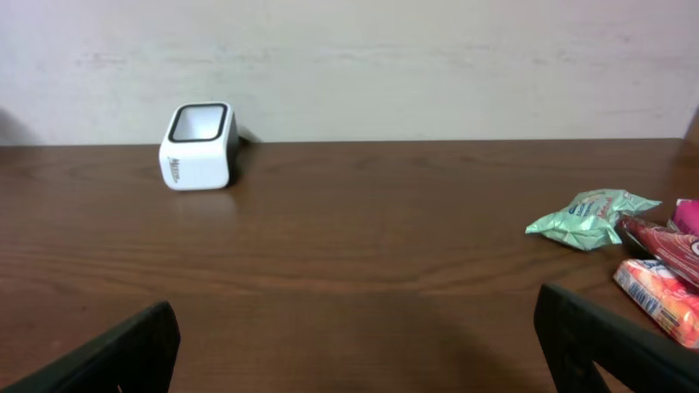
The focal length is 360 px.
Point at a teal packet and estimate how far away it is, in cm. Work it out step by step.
Position in the image: (579, 225)
Endpoints: (533, 233), (658, 204)
Size in pixels = √((658 − 533)² + (233 − 204)²) = 128 px
Real size ≈ 13.1 cm
Distance from the camera = focal length × real size / size in pixels = 360 × 13.1 / 128 = 36.8 cm
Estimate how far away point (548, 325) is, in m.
0.088
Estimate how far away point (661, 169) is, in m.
0.510
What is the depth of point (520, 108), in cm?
56.5
